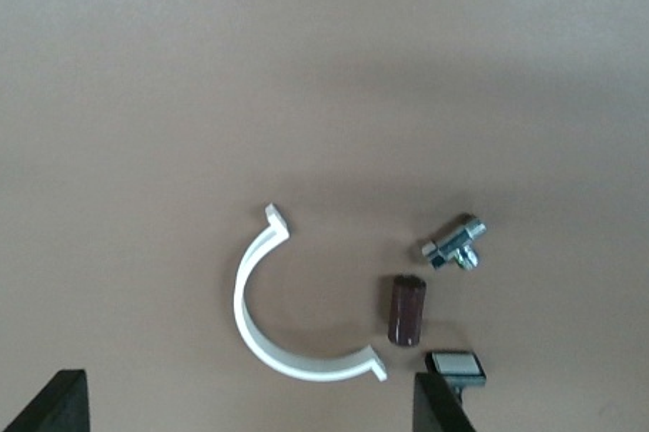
For the fingertips to be even with the white curved clamp located at (x=364, y=360), the arm must advance 34.9 centimeters.
The lateral correction needed for the white curved clamp located at (x=364, y=360) is to the right.
Aligning the TCP with the metal fitting located at (x=457, y=245) requires a shift to the right.
